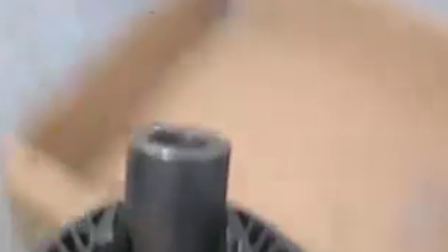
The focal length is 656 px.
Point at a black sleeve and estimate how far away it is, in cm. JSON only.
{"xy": [175, 226], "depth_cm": 11.4}
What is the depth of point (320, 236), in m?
0.237
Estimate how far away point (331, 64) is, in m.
0.297
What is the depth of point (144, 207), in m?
0.115
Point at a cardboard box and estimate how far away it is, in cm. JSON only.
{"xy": [346, 104], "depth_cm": 28.3}
